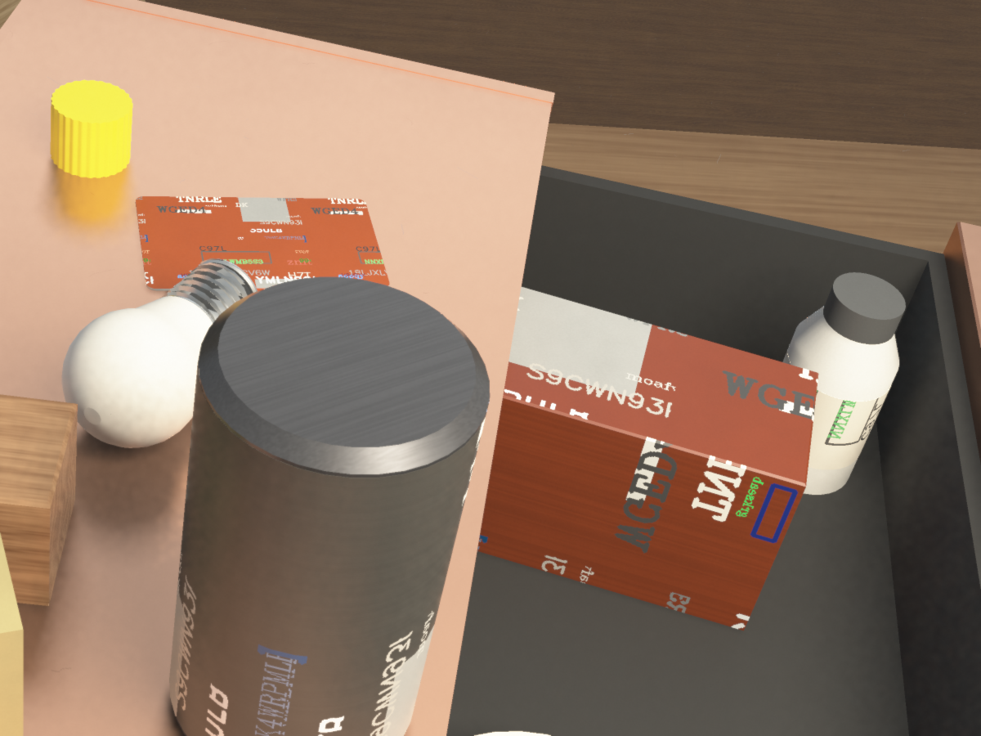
The box at <645, 459> sits 589 millimeters from the camera.
The distance between the lens and the bulb at <148, 358> is 478 millimeters.
Between the spot at <163, 1> and the spot at <94, 59>, the one that comes first in depth is the spot at <94, 59>.
The photo places the card at <258, 238> at a depth of 594 millimeters.
In the depth comparison of the spot at <708, 588> and the spot at <643, 181>, the closer one is the spot at <708, 588>.
The bottle at <847, 371> appears at a camera distance of 657 millimeters.
Looking through the camera, the spot at <583, 277> is about 743 millimeters away.
The depth at the spot at <467, 486> is 379 millimeters.
